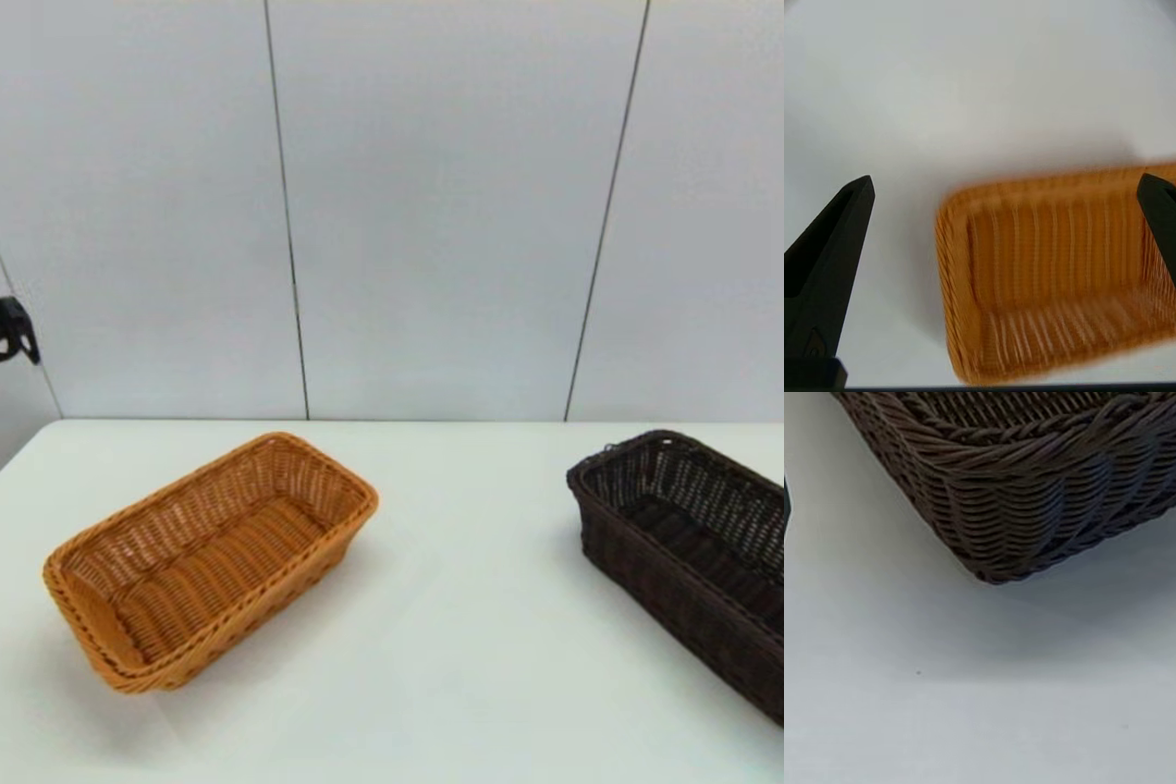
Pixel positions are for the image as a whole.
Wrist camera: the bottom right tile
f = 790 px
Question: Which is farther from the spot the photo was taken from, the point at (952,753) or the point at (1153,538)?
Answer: the point at (1153,538)

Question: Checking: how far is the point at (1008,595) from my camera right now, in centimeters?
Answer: 35.9 centimetres

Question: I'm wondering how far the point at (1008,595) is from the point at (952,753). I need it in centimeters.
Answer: 8.3 centimetres

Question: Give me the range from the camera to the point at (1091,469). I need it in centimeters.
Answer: 31.4 centimetres

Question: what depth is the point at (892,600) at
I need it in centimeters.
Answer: 36.0 centimetres

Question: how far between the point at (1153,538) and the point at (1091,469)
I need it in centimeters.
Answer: 7.9 centimetres

